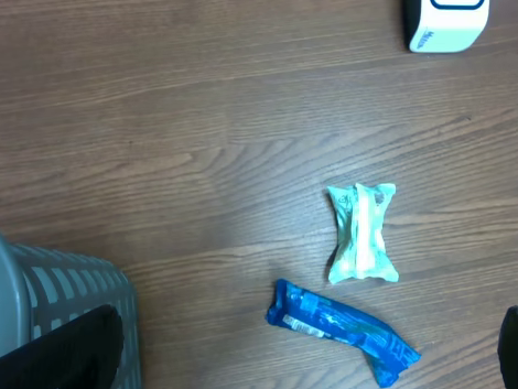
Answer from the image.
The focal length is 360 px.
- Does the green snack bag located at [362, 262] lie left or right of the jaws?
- right
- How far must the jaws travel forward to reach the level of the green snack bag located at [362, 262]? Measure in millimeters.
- 267 millimeters
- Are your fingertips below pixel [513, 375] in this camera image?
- no
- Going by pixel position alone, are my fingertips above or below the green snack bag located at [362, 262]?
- below
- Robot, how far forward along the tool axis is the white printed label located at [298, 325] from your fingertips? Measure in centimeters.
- 23 centimeters
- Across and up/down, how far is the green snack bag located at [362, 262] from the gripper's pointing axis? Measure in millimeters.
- right 64 millimeters; down 174 millimeters
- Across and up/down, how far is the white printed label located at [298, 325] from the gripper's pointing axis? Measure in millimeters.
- left 9 millimeters; down 232 millimeters
